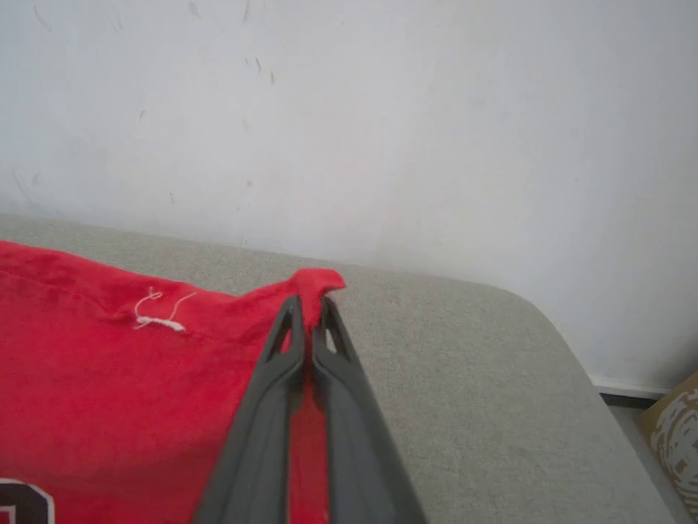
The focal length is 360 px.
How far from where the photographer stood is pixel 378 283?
1.566ft

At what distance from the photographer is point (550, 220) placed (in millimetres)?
577

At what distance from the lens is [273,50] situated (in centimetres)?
43.0

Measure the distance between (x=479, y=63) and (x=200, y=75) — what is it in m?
0.35

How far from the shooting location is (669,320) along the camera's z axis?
714 millimetres

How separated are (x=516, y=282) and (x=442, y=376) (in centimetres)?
34.9

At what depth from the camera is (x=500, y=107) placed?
47.6 centimetres

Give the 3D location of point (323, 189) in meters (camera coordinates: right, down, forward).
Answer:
(-0.040, -0.108, 0.541)

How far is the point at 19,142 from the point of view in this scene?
488mm

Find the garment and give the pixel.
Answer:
[26,364]

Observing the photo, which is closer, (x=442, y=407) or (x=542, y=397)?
(x=442, y=407)

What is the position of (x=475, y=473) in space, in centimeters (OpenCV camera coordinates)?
(9.9, 16.7, 29.5)

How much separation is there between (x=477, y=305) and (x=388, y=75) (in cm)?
31.5

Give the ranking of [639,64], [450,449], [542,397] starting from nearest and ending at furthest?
[450,449] < [542,397] < [639,64]

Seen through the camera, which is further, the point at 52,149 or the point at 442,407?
the point at 52,149

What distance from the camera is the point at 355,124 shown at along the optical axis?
0.48 meters

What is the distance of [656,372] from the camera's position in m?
0.81

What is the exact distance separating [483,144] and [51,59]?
23.12 inches
